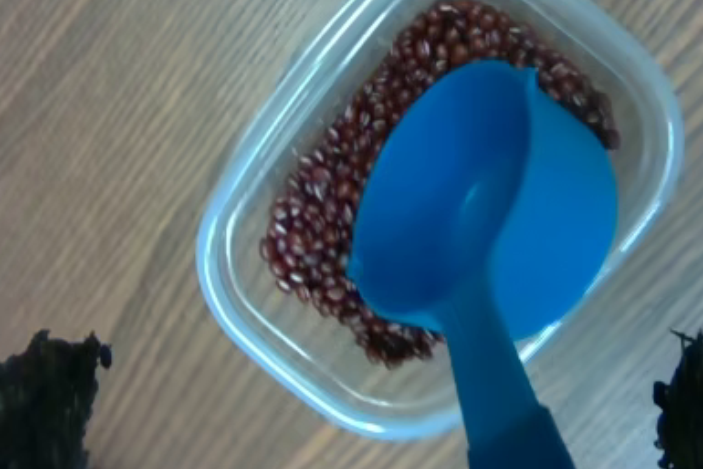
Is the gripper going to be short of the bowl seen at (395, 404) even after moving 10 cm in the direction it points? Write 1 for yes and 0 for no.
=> 0
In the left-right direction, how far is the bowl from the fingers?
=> Around 0.2 cm right.
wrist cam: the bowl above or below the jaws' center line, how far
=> Offset is 9.2 cm down.
